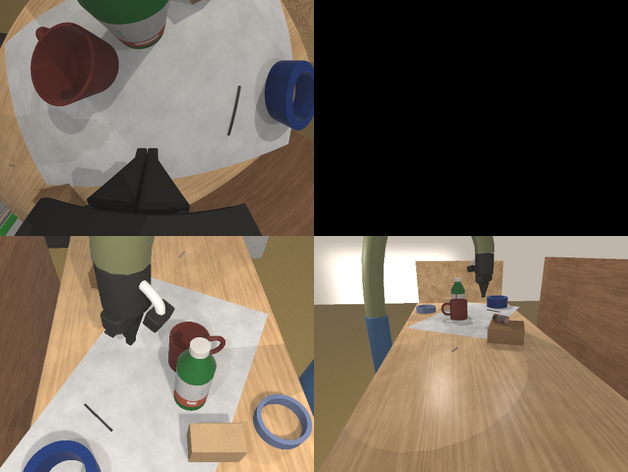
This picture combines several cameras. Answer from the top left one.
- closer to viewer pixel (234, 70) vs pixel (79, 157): pixel (234, 70)
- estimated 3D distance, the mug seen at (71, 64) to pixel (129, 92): 4 inches
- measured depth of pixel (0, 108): 7 inches
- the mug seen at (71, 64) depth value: 6 inches
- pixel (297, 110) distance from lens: 7 inches
